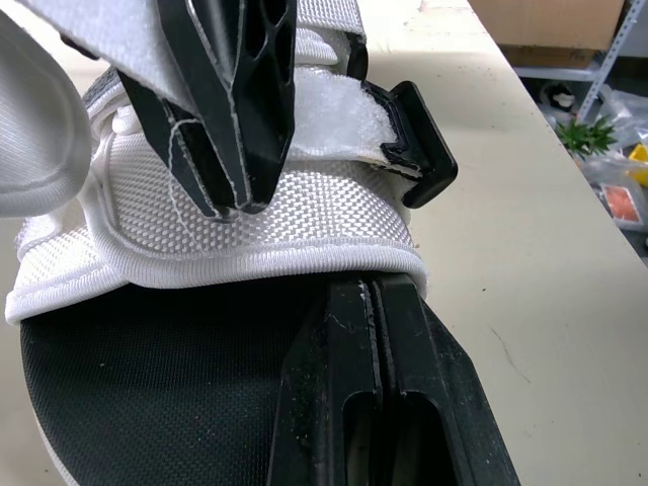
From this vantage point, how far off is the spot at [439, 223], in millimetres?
about 150 mm

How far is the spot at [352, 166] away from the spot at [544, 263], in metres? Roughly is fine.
about 0.09 m

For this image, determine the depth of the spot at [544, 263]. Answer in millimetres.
about 140 mm

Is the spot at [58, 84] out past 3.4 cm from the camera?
yes

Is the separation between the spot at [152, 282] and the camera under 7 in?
yes

